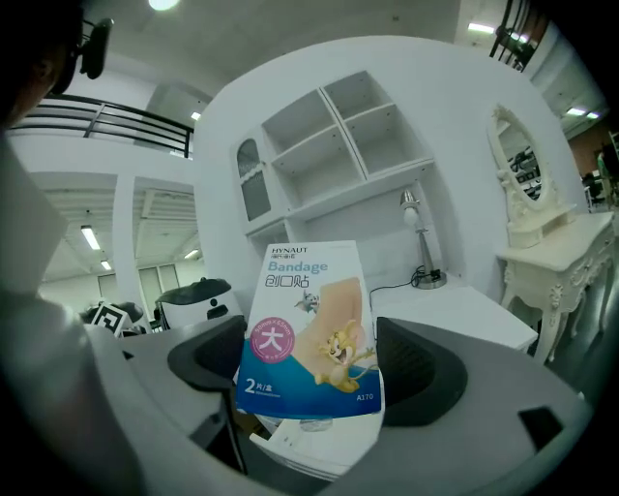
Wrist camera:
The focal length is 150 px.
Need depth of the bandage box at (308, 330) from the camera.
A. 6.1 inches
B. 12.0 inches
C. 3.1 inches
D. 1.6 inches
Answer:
C.
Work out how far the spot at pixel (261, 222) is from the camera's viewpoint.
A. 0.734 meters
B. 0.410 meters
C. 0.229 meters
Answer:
A.
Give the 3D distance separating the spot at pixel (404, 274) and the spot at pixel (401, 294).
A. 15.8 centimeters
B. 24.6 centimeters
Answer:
A.
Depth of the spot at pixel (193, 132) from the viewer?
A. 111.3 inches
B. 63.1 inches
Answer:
B.
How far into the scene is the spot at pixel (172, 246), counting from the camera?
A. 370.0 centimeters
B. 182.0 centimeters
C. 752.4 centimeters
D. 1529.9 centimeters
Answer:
A.
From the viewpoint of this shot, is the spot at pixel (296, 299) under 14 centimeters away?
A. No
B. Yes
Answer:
B.
